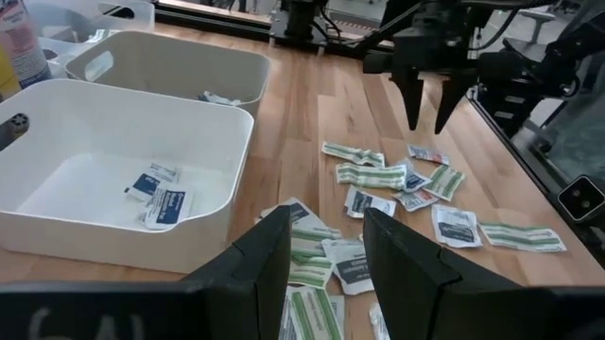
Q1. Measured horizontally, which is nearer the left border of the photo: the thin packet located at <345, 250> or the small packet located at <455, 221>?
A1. the thin packet

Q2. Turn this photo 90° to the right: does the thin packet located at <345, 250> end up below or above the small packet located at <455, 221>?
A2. above

